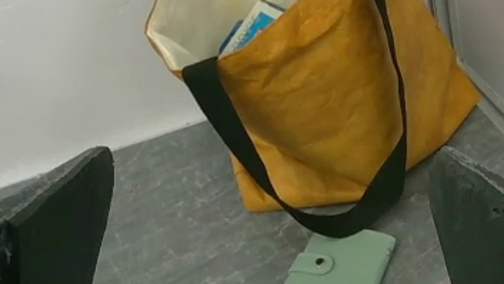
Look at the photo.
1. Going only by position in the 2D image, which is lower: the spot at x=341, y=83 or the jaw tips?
In the 2D image, the jaw tips appear lower than the spot at x=341, y=83.
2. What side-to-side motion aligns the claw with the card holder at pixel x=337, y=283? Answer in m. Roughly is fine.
It's 0.06 m to the right.
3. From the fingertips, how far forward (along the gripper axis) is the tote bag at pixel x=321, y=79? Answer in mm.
The tote bag at pixel x=321, y=79 is 228 mm ahead.
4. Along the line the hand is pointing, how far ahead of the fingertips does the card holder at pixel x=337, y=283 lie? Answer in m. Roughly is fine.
0.10 m ahead.
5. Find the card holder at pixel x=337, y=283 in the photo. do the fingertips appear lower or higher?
In the photo, the fingertips appear higher than the card holder at pixel x=337, y=283.
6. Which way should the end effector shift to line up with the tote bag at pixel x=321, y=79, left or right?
That's right.
